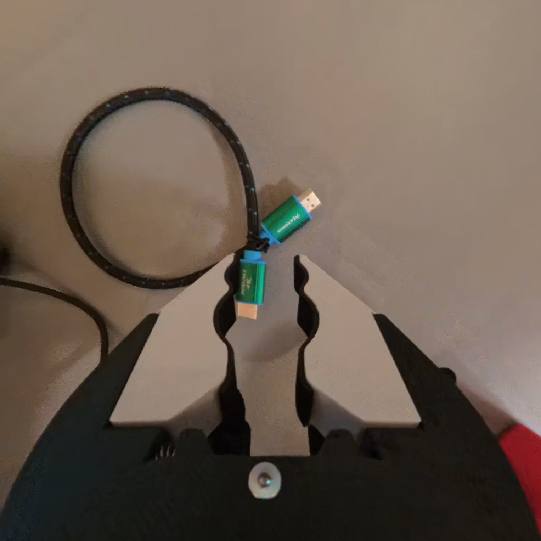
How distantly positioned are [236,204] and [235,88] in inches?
2.82

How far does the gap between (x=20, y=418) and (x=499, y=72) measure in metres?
0.414

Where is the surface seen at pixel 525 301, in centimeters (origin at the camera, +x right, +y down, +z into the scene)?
(15.6, 1.9, 17.6)

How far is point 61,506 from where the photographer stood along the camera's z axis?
0.158 ft

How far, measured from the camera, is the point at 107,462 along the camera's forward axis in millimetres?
54

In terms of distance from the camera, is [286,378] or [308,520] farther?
[286,378]

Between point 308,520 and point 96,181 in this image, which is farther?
point 96,181

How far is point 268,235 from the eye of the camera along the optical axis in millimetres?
179

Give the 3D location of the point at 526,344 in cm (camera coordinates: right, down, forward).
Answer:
(15.9, 4.6, 17.8)

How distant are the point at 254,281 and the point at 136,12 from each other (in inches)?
7.33

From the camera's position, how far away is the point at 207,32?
18.4 centimetres

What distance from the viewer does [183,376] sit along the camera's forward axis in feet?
0.237

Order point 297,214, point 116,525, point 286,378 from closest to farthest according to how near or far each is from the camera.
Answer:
point 116,525 → point 297,214 → point 286,378

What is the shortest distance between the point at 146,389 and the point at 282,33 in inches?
8.19

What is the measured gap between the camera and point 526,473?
15.1 cm

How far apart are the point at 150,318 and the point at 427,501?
0.084m

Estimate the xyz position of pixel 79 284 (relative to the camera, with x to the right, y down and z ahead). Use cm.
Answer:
(-14.2, 1.1, 21.0)

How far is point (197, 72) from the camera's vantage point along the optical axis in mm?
187

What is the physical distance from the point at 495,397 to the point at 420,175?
15.0 cm

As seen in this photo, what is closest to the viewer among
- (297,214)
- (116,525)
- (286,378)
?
(116,525)

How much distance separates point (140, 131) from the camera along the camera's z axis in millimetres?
194

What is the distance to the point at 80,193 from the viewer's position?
7.98 inches
